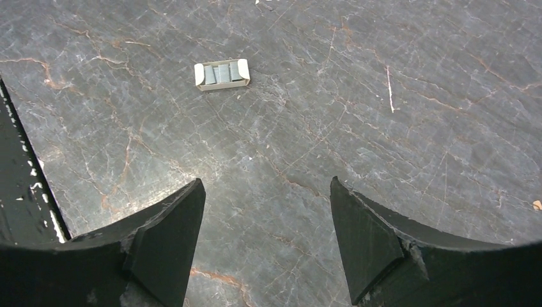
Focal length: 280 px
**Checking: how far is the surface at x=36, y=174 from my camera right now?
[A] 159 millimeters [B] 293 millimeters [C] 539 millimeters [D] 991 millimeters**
[B] 293 millimeters

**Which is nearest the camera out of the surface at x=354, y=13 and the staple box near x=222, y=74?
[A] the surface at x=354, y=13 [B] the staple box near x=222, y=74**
[B] the staple box near x=222, y=74

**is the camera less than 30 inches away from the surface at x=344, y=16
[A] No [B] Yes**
[B] Yes

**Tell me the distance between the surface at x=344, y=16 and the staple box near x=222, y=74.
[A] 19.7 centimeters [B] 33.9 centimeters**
[A] 19.7 centimeters

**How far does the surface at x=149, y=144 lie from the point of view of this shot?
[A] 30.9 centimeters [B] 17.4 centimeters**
[A] 30.9 centimeters

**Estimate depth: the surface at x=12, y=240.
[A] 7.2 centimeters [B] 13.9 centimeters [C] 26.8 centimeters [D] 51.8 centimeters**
[C] 26.8 centimeters

